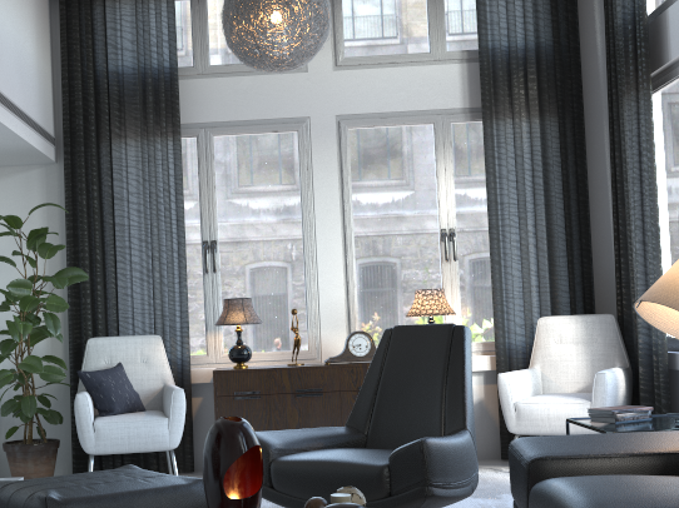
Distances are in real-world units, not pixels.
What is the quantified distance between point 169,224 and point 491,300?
196 cm

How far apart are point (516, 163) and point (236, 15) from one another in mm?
2239

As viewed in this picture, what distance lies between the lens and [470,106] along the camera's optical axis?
6767 mm

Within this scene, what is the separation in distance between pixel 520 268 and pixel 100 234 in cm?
247

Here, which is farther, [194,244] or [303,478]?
[194,244]

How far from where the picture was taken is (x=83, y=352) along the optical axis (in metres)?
6.45

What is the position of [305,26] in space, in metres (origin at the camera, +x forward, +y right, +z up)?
(5.40, -0.17, 1.09)

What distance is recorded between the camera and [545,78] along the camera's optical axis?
6663 millimetres

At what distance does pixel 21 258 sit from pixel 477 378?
2822mm

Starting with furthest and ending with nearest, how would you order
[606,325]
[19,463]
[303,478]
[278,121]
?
[278,121] > [606,325] > [19,463] > [303,478]

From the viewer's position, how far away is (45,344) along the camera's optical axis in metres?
6.54

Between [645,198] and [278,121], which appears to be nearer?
[645,198]

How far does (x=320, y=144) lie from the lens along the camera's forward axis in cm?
670

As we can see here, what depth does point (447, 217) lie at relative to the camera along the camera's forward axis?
6708 millimetres

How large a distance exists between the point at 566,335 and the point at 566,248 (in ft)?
1.76

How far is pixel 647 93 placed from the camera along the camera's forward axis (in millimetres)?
5919

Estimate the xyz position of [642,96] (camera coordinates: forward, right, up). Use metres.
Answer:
(6.01, 1.56, 0.81)

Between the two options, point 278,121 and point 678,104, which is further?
point 278,121

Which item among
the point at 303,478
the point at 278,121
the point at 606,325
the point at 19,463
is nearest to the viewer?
the point at 303,478

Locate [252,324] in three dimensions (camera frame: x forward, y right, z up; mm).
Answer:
(6634, -523, -425)

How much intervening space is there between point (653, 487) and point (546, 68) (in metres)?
4.04

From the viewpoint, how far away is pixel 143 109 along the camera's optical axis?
21.4ft

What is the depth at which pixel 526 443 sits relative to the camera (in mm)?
3641
